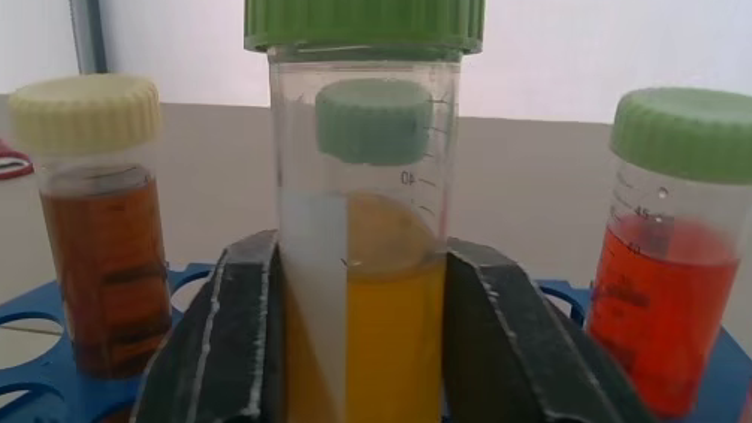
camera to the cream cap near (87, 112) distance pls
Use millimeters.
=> Estimated at 128 mm.
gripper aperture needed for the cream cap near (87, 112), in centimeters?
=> 3.2 cm, roughly.
